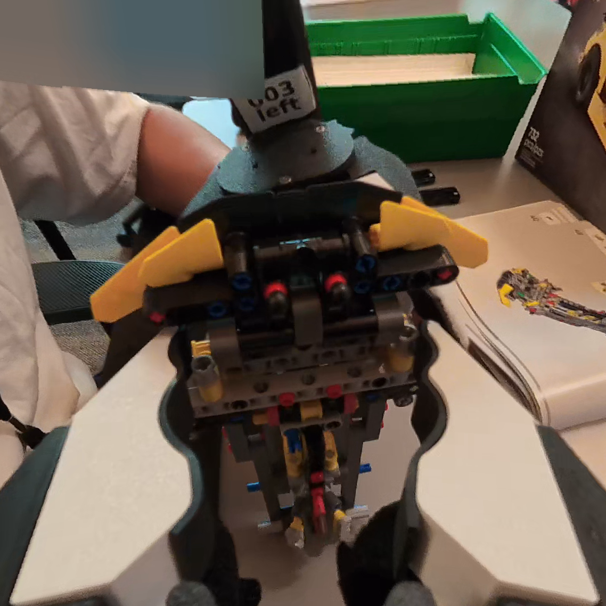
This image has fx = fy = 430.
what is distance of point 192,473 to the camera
7.5 centimeters
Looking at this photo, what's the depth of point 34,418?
30.4 centimeters
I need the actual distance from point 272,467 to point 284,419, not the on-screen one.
5.4 centimeters
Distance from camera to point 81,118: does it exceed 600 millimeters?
No
